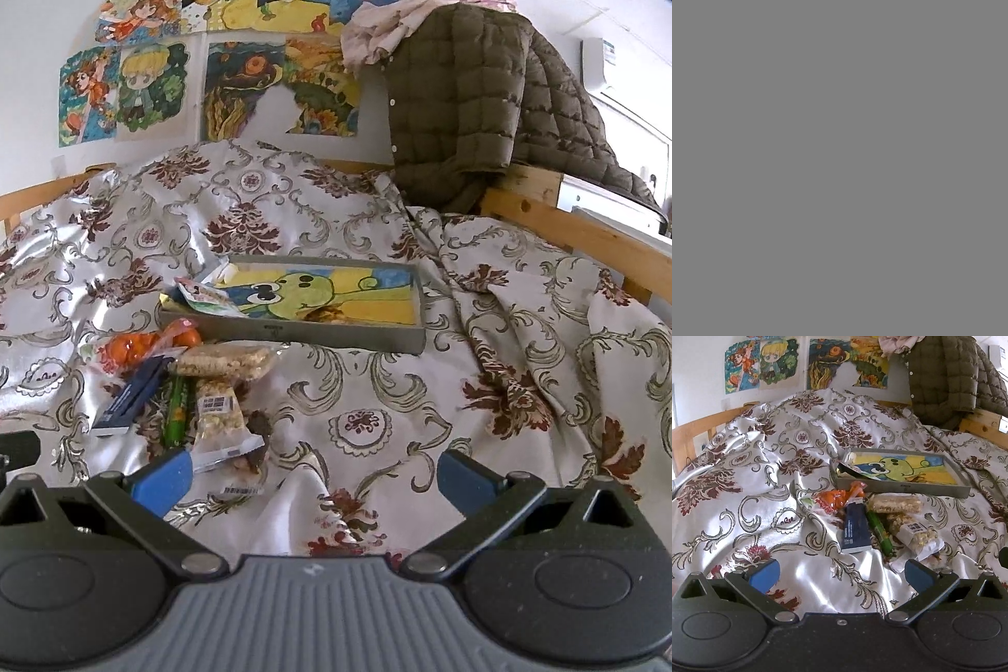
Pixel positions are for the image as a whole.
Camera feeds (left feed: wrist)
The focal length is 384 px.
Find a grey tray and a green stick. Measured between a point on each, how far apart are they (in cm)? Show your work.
Grey tray: at (336, 336), depth ~ 44.9 cm
Green stick: at (176, 410), depth ~ 34.9 cm
Gap across the image ~ 17.6 cm
Depth gap = 44.9 - 34.9 = 10.0 cm
Straight-line distance = sqrt(gap across the image**2 + depth gap**2) = sqrt(17.6**2 + 10.0**2) = 20.2 cm
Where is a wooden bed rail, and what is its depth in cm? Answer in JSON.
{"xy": [621, 248], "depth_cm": 40.6}
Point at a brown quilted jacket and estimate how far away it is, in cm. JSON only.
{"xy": [475, 108], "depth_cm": 66.6}
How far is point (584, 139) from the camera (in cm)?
65.5
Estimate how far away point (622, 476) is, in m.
0.25
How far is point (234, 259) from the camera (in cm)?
69.3
